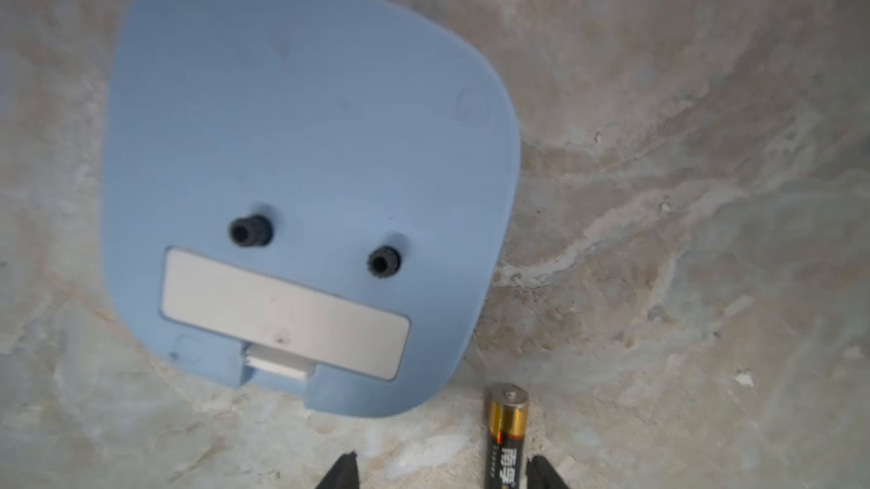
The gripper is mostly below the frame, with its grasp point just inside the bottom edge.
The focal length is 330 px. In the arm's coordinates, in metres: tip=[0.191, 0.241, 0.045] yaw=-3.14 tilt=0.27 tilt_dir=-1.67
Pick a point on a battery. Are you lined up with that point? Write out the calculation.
Battery: at (508, 408)
Going straight down, the gripper lands at: (447, 406)
Error right in the image ≈ 0.022 m
Error up in the image ≈ 0.006 m
Image right, in the arm's axes = (cos(yaw), sin(yaw)) = (cos(-3.14), sin(-3.14)) = (-1.000, -0.002)
Image up, in the arm's axes = (-sin(yaw), cos(yaw)) = (0.002, -1.000)
Move = error right × image right + error up × image up = 0.022 × (-1.000, -0.002) + 0.006 × (0.002, -1.000) = (-0.022, -0.006) m
New position = tip + move = (0.191, 0.241) + (-0.022, -0.006) = (0.169, 0.235) m
Length of the move = √((-0.022)² + (-0.006)²) = 0.023 m
Lined up (within 0.02 m)? 0.023 ≥ 0.02, so no
